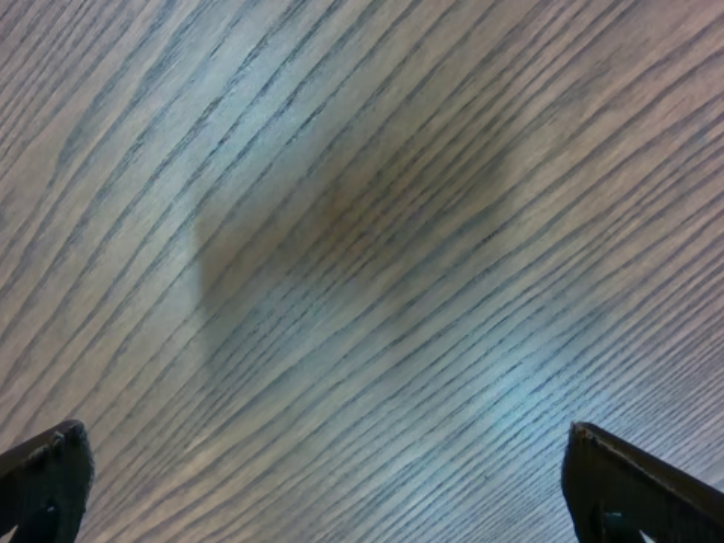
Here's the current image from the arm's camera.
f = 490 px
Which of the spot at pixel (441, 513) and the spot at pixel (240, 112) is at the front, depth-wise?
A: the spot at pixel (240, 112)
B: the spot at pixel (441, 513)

A

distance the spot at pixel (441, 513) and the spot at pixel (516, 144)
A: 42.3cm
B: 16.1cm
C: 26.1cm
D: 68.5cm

B

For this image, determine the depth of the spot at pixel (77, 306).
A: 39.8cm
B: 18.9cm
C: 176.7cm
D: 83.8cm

B

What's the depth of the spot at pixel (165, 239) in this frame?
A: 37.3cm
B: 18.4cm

B

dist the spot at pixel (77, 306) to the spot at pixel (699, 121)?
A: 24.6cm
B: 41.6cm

A

